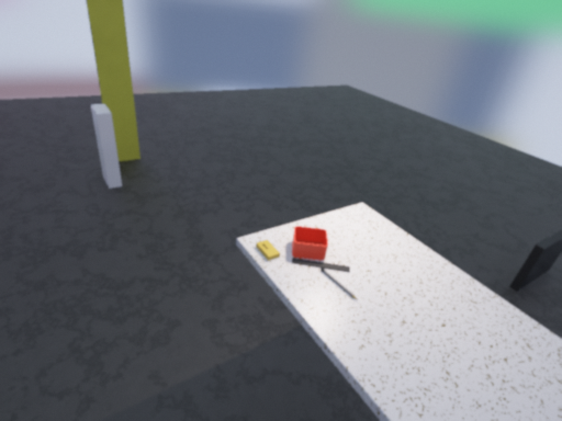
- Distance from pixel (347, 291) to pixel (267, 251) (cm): 26.6
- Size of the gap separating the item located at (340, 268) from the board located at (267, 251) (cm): 3.8
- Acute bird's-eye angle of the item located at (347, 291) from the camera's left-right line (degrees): 52
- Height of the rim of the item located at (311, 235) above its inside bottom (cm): 5.4
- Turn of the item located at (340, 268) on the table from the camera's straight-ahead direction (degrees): 88
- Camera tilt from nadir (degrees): 58
